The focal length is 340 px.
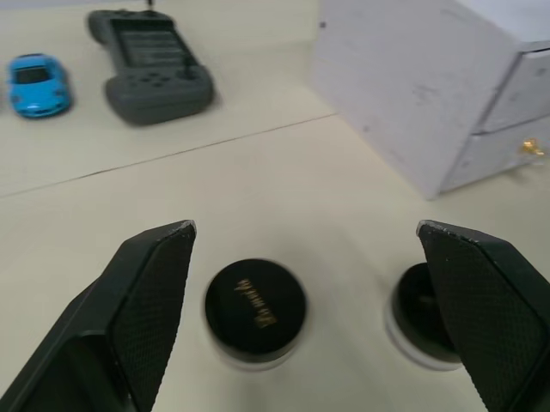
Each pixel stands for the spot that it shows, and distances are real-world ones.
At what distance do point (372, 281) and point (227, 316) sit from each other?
0.09 meters

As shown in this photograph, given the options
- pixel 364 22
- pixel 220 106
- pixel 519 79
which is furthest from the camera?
pixel 220 106

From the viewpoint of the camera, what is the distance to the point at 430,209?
251 millimetres

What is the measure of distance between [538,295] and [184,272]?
3.06 inches

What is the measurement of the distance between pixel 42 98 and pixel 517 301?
0.36 metres

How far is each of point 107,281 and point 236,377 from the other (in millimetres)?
118

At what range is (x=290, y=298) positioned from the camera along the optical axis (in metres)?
0.17

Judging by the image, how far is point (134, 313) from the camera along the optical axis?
62 mm

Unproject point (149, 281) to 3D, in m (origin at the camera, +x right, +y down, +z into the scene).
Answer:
(-0.025, 0.016, 0.068)

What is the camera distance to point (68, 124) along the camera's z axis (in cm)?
30.0

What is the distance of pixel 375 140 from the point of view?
0.29 metres

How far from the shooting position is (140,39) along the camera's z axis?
1.180 ft

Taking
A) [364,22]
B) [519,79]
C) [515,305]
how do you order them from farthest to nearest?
[364,22] > [519,79] > [515,305]

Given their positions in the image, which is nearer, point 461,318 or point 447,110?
point 461,318

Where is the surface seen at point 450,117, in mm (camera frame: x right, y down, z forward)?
(116, -56, 219)

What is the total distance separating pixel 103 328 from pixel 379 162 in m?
0.27

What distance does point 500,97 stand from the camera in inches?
7.58

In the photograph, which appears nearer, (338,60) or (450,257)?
(450,257)

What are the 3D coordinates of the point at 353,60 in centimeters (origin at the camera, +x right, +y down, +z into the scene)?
(6.8, -12.1, 28.6)

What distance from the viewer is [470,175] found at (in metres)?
0.25

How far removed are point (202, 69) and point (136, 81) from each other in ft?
0.20

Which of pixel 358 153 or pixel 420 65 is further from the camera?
pixel 358 153

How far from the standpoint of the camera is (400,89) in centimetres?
24.9
